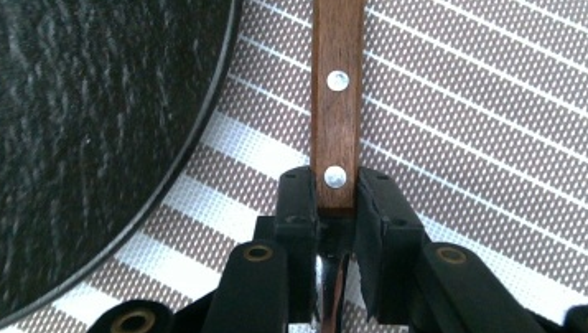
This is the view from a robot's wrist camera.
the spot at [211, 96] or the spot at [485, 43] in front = spot at [211, 96]
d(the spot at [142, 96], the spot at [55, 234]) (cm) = 5
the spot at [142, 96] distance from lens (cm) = 10
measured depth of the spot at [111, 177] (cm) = 10
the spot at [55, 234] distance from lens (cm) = 10
